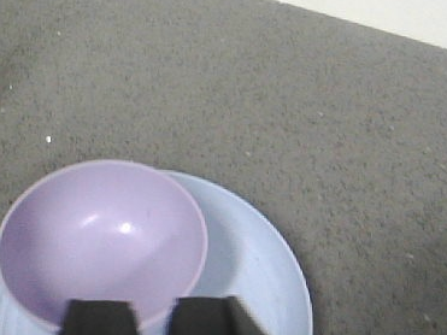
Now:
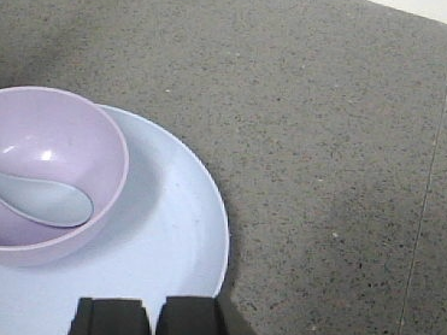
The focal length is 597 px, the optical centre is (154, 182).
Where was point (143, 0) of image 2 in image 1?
[224, 56]
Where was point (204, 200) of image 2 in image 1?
[285, 278]
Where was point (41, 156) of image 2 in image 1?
[120, 227]
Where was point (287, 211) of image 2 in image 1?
[374, 289]
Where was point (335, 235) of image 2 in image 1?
[427, 318]
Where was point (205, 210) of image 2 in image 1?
[286, 288]
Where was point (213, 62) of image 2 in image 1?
[295, 122]
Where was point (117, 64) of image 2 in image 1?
[196, 124]
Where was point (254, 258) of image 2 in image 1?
out of view
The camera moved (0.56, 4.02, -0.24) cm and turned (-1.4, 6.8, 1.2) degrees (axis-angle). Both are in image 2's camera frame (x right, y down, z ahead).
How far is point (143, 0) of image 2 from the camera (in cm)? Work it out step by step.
Same point in image 1: (224, 56)
Lens distortion: small
With the camera's turn undone = (224, 56) rotated by (1.4, -6.8, -1.2) degrees = (150, 41)
Parallax in y = 41 - 0 = 41 px
Pixels from centre = 41 - 182 = -141 px
Depth = (focal length × move down - pixels from centre × move ahead) / parallax = (597 × 4.02 - (-141) × (-0.24)) / 41 = (2399.94 - 33.84) / 41 = 2366.1 / 41 = 57.7 cm
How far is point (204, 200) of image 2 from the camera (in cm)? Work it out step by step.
Same point in image 1: (285, 278)
Lens distortion: small
With the camera's turn undone = (285, 278) rotated by (1.4, -6.8, -1.2) degrees = (214, 259)
Parallax in y = 259 - 200 = 59 px
Pixels from centre = 259 - 182 = 77 px
Depth = (focal length × move down - pixels from centre × move ahead) / parallax = (597 × 4.02 - 77 × (-0.24)) / 59 = (2399.94 - (-18.48)) / 59 = 2418.42 / 59 = 41.0 cm
